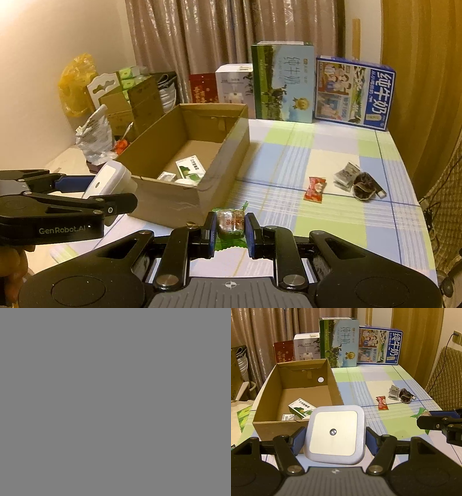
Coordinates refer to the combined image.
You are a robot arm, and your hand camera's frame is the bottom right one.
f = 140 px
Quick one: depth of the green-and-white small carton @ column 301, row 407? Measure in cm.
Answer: Close to 45.0 centimeters.
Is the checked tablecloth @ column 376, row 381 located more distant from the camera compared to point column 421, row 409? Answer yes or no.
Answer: yes
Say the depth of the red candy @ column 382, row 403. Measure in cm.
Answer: The camera is 54.7 centimeters from the red candy @ column 382, row 403.
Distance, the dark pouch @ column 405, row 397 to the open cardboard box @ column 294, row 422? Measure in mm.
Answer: ~452 millimeters
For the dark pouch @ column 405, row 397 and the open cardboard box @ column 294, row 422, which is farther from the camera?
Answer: The dark pouch is more distant.
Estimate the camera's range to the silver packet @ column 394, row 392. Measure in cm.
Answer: Roughly 57.4 centimeters.
